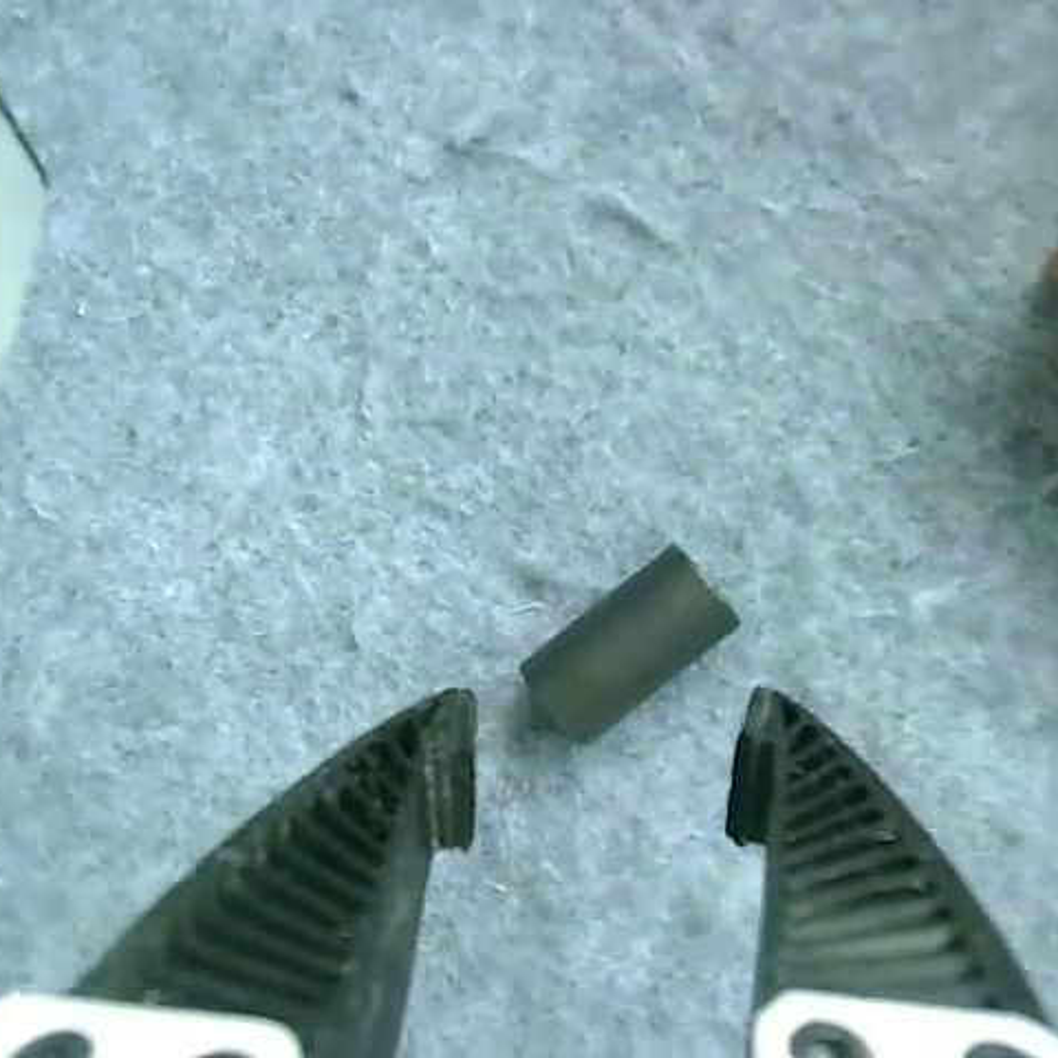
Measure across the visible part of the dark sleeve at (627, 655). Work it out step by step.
Actual size ~ 1.7 cm
Opposite edges: (591, 609), (655, 690)
Size in the image = sqrt((655 - 591)**2 + (690 - 609)**2) = 103 px
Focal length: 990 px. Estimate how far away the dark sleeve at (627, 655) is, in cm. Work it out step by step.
Depth = focal length * actual size / size in the image = 990 * 1.7 / 103 = 16.3 cm
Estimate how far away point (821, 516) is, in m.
0.173
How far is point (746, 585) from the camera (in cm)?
17.3
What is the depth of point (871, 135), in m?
0.185
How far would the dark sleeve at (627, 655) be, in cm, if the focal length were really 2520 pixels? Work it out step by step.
Depth = focal length * actual size / size in the image = 2520 * 1.7 / 103 = 41.6 cm
